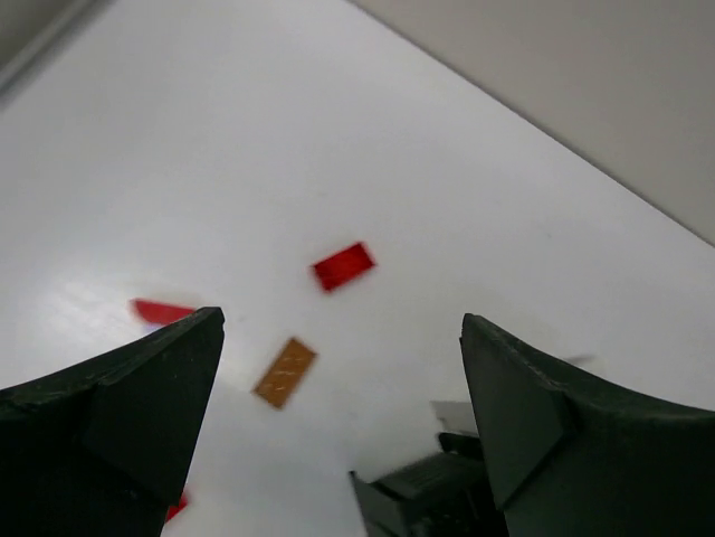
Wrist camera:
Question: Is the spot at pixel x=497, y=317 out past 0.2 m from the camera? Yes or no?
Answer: yes

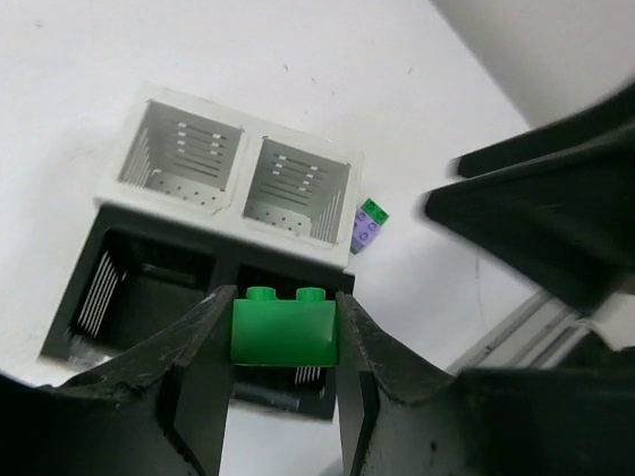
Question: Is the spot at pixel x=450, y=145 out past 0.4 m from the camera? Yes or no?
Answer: yes

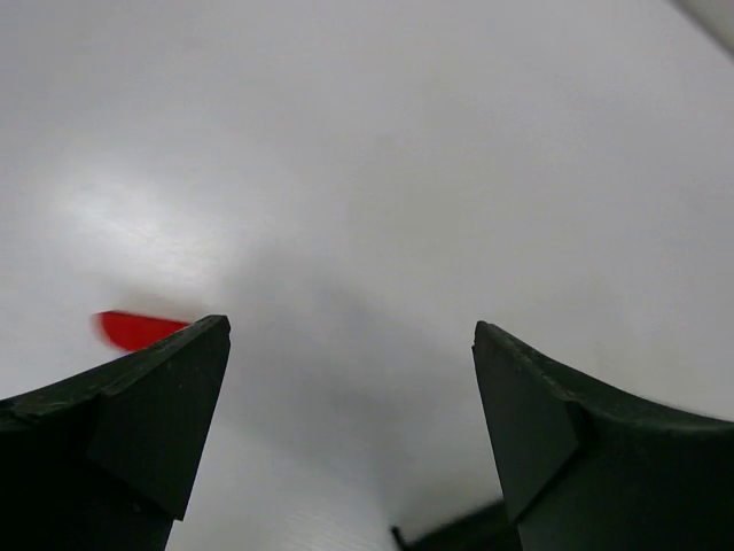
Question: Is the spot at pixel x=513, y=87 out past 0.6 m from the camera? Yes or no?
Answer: no

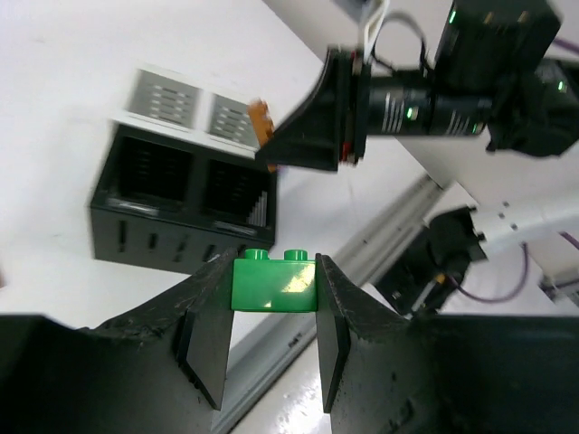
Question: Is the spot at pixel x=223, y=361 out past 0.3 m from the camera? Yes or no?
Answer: no

